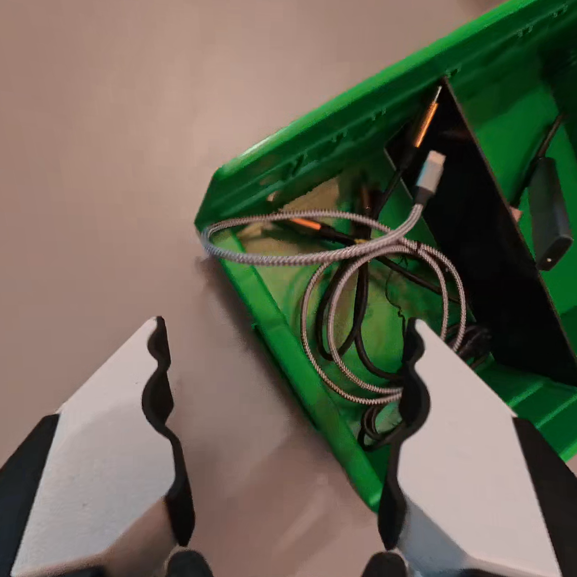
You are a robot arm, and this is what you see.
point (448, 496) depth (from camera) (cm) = 6.4
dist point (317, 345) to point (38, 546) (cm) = 22.6
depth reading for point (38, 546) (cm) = 5.5
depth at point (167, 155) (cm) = 26.1
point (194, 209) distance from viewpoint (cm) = 26.3
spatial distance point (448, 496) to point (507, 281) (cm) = 21.5
